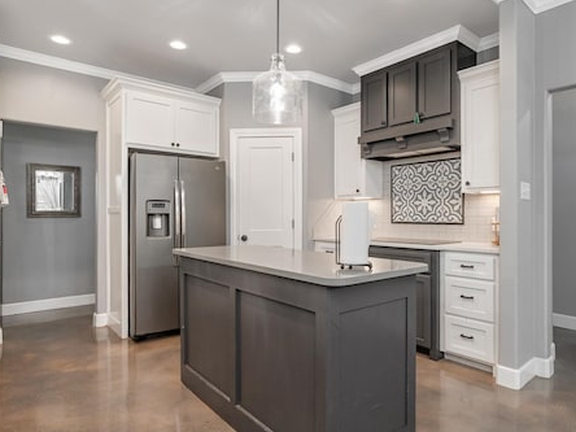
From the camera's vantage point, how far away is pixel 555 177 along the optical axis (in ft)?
13.5

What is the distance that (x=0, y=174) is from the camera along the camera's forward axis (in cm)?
367

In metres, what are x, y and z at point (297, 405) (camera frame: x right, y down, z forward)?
(0.05, 0.86, 1.88)

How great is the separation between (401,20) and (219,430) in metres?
3.24

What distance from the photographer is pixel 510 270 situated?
9.17 feet

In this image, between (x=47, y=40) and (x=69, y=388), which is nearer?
(x=69, y=388)

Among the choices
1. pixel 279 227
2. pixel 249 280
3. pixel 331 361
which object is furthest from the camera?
pixel 279 227

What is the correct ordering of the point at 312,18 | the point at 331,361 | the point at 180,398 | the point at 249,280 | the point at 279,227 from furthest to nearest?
the point at 279,227 → the point at 312,18 → the point at 180,398 → the point at 249,280 → the point at 331,361

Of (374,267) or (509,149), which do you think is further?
(509,149)

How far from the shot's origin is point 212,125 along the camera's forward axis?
4.69 m

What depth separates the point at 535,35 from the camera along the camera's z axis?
2957 millimetres

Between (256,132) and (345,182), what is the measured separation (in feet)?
3.78

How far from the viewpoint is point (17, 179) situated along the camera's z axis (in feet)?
16.6

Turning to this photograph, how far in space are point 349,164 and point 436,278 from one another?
1.80m

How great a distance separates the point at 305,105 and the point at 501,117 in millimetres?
2239

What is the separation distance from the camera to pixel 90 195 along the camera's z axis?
5.54 meters

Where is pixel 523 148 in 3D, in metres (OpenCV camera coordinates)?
(1.69, -0.48, 2.85)

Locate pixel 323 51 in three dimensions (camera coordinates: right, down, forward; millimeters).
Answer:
(356, -1612, 3997)

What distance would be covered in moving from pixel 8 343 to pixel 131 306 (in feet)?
3.73

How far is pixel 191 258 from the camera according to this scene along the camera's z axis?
2.81 meters

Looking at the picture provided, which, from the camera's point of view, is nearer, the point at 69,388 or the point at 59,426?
the point at 59,426

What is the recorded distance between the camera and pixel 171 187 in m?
4.16

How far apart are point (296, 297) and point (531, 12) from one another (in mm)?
2780
